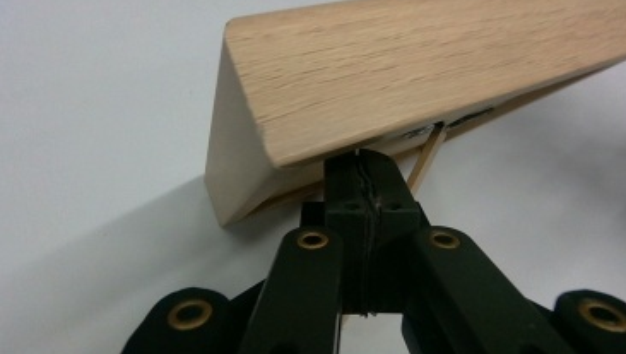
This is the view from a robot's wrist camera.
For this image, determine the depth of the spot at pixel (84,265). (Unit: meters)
0.155 m
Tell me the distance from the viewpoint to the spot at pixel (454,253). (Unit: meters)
0.067 m
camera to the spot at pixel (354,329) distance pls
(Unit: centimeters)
15.4 cm
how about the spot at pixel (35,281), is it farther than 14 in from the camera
No
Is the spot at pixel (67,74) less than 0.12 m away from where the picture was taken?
No
